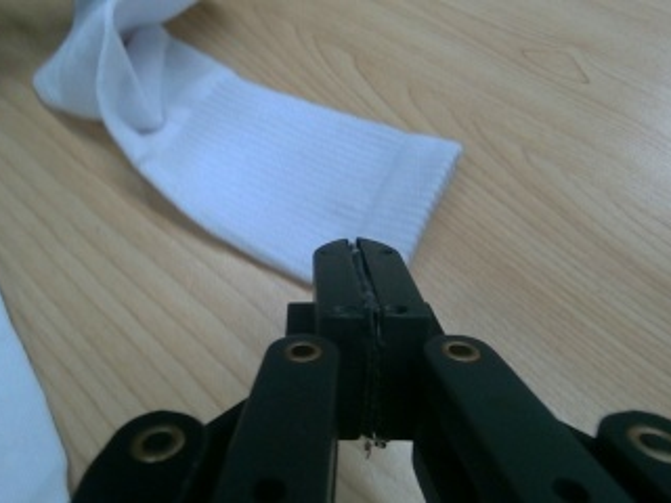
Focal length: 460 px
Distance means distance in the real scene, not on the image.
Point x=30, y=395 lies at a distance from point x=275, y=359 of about 11 cm.
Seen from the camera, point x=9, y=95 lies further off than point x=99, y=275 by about 4 cm.
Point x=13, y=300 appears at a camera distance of 15 cm.
